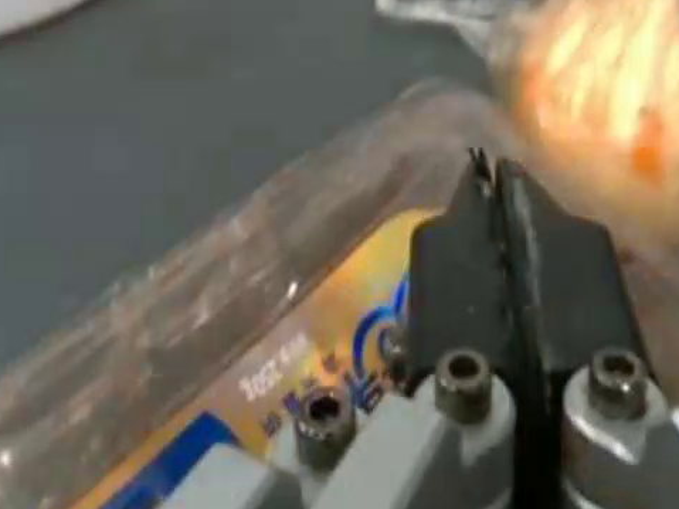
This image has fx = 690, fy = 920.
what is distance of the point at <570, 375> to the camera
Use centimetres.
roughly 9.6 cm
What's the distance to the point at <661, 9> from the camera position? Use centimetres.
roughly 18.5 cm
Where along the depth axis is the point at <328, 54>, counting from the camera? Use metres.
roughly 0.271 m
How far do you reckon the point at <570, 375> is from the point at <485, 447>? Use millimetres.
roughly 17 mm
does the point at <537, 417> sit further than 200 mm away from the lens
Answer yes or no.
no
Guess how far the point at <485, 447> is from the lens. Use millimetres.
roughly 88 mm
